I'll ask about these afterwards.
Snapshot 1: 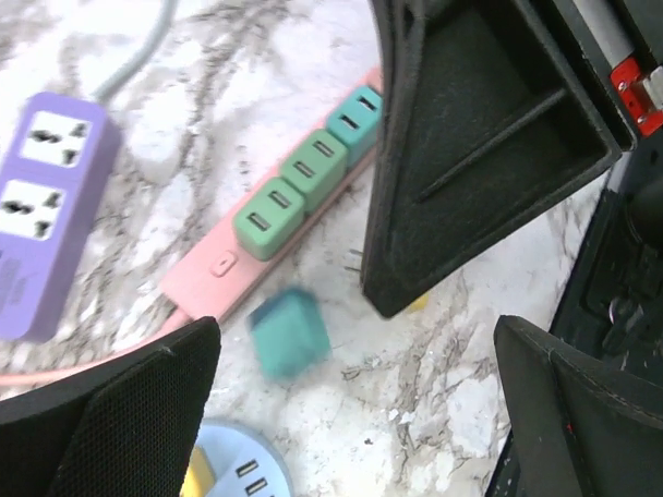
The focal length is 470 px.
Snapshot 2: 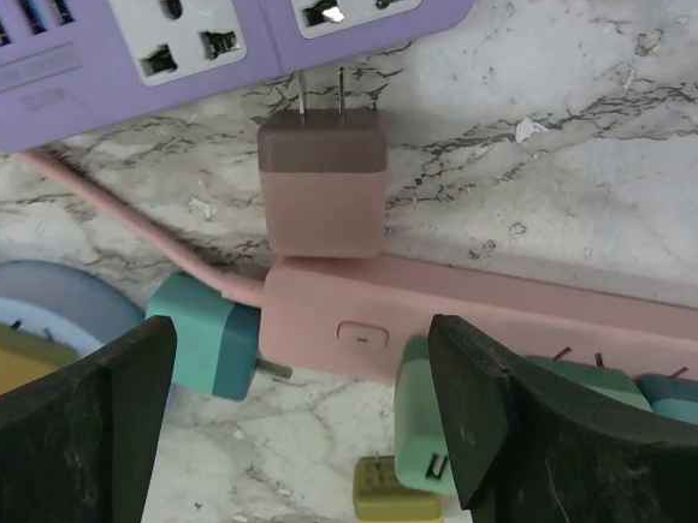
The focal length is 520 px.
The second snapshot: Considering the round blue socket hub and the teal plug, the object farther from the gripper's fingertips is the round blue socket hub.
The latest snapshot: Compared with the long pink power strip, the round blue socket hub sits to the left in the photo.
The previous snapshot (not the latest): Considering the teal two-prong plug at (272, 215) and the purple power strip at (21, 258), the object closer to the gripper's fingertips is the teal two-prong plug.
